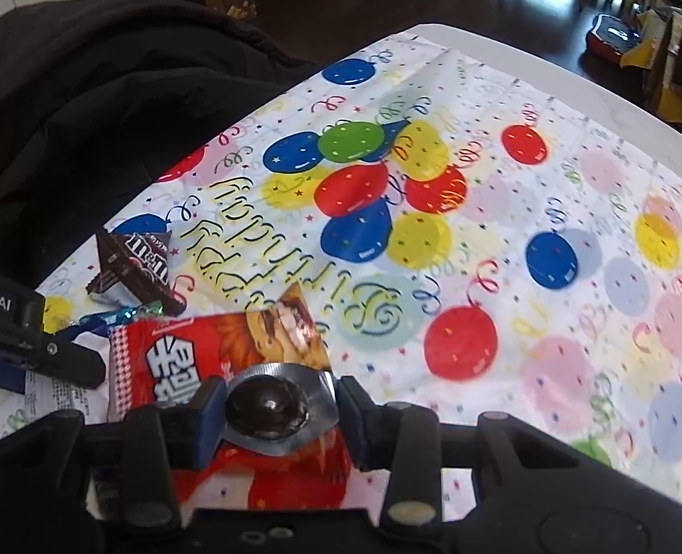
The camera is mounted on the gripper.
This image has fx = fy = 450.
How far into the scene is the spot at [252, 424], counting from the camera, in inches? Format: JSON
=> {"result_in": 5.2}
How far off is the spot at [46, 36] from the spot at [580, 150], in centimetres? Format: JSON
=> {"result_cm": 44.1}
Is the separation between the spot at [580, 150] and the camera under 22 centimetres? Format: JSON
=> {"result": false}
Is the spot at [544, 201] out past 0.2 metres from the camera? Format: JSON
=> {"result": true}
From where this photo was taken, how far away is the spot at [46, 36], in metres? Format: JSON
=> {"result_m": 0.258}
